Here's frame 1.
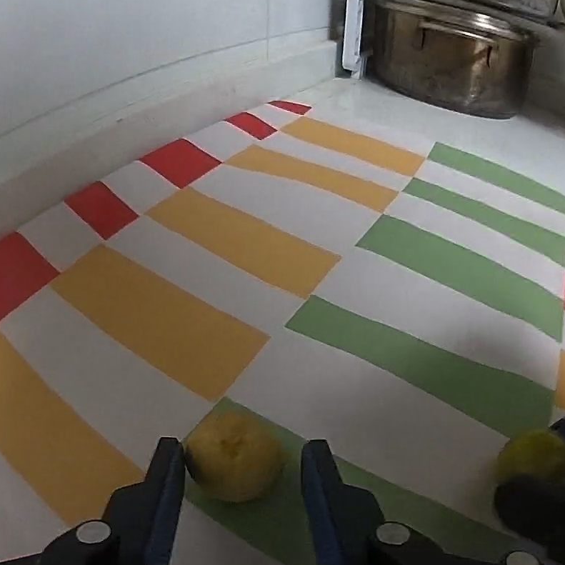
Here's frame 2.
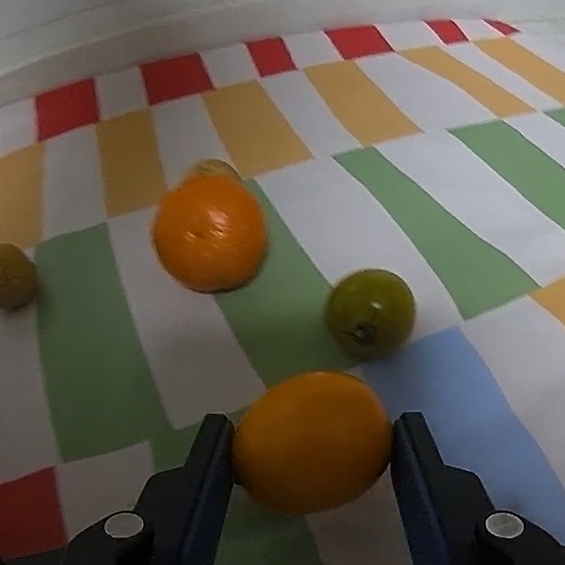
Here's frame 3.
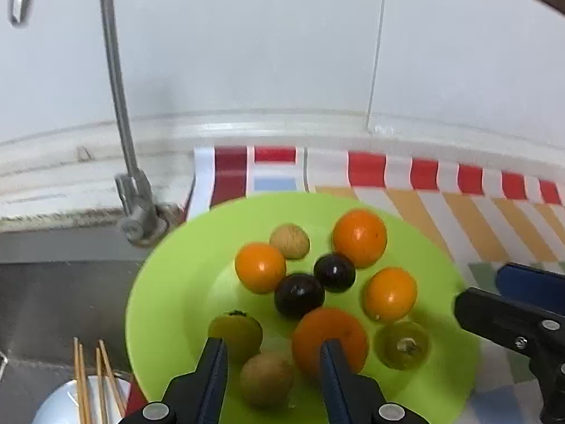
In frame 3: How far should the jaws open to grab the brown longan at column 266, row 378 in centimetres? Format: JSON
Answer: {"value_cm": 2.8}
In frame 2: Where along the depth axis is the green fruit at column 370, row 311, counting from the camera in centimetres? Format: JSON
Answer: {"value_cm": 15.3}
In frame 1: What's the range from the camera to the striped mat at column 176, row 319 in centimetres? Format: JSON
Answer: {"value_cm": 18.1}
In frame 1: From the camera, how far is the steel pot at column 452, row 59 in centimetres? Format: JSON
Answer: {"value_cm": 33.8}
